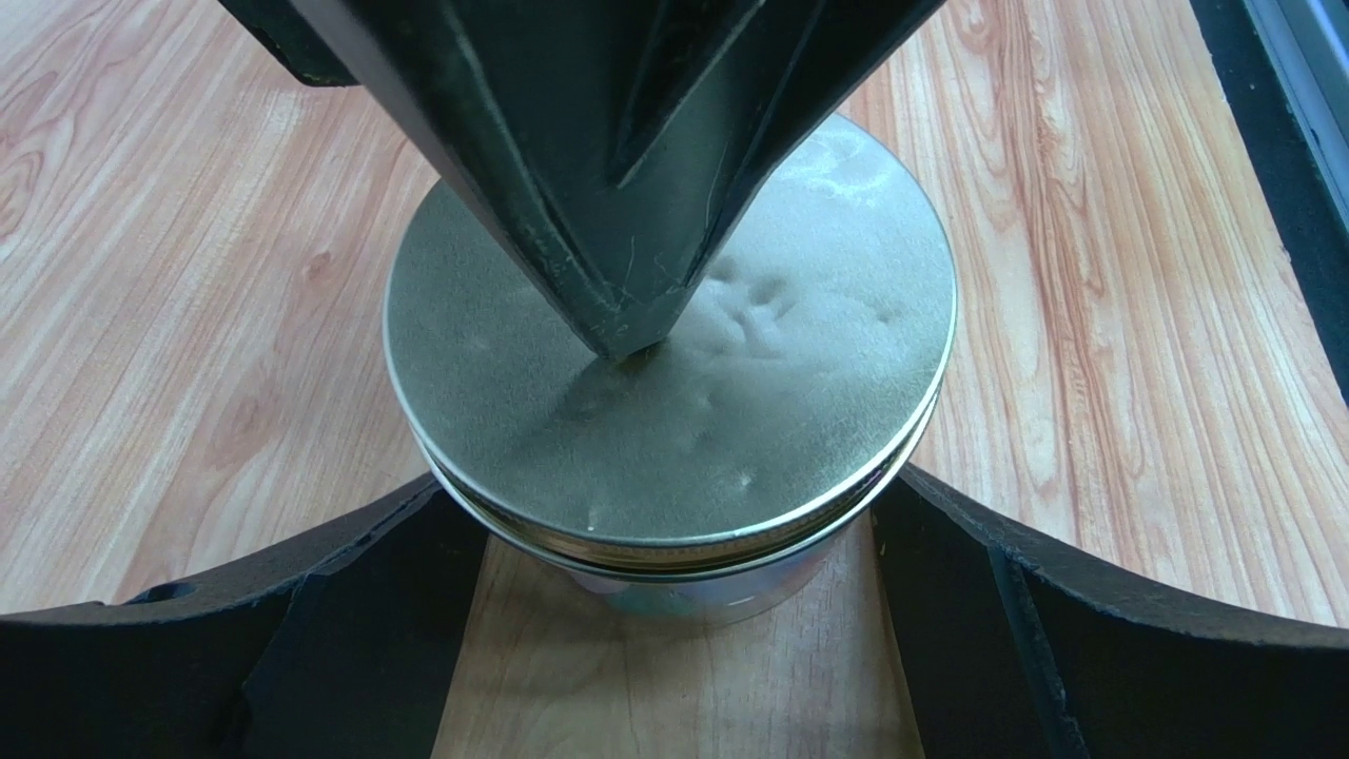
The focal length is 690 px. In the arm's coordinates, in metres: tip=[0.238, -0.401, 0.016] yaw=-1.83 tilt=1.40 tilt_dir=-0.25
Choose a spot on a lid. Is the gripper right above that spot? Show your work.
Lid: at (792, 395)
Going straight down, the gripper lands at: (681, 473)
Gap right in the image ≈ 0.018 m
Gap up in the image ≈ -0.014 m, ignoring height (the point only appears above the landing spot because of the viewpoint)
Image right, in the arm's axes = (cos(yaw), sin(yaw)) = (cos(-1.83), sin(-1.83)) = (-0.256, -0.967)
Image up, in the arm's axes = (-sin(yaw), cos(yaw)) = (0.967, -0.256)
Move = gap right × image right + gap up × image up = 0.018 × (-0.256, -0.967) + (-0.014) × (0.967, -0.256) = (-0.018, -0.014) m
New position = tip + move = (0.238, -0.401) + (-0.018, -0.014) = (0.220, -0.415) m
Distance to move = √((-0.018)² + (-0.014)²) = 0.023 m
Lined up (within 0.02 m)? 0.023 ≥ 0.02, so no
